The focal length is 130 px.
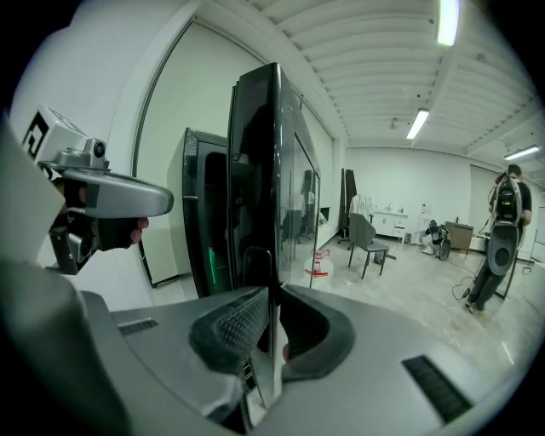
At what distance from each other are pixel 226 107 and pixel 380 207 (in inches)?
168.61

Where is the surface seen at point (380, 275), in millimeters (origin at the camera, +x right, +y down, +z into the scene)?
(1540, 811, 1484)

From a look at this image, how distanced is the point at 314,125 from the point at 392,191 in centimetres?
297.8

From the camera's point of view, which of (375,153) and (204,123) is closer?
(204,123)

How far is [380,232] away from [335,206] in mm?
1486

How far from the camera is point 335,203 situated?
320.6 centimetres

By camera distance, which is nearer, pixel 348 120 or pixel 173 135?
pixel 173 135

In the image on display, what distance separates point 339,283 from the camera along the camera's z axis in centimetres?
141.0

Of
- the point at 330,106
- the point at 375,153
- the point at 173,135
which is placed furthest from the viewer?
the point at 375,153

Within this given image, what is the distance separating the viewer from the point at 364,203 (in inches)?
100.19

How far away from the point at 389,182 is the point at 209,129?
4.414 meters

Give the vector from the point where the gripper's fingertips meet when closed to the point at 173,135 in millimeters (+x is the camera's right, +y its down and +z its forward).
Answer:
(-622, -576, 479)

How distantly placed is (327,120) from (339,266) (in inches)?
111.26

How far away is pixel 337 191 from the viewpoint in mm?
3115

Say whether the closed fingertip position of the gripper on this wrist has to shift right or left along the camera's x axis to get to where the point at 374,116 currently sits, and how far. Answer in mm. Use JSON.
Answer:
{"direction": "right", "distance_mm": 2212}

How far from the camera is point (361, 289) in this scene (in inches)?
49.64

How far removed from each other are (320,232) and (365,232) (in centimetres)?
115.2

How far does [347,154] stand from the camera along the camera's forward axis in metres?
3.566

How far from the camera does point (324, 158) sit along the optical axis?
2.558 metres

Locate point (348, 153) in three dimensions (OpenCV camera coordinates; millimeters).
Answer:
(2380, -2149, 3548)

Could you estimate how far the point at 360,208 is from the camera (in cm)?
260.2

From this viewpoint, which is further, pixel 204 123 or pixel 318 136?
pixel 318 136

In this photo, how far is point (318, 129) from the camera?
2181mm

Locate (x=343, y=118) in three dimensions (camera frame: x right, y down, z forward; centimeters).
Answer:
(161.6, -239.2, 234.8)

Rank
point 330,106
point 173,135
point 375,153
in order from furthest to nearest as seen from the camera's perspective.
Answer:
point 375,153 → point 330,106 → point 173,135

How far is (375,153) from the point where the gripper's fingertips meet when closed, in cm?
472.2
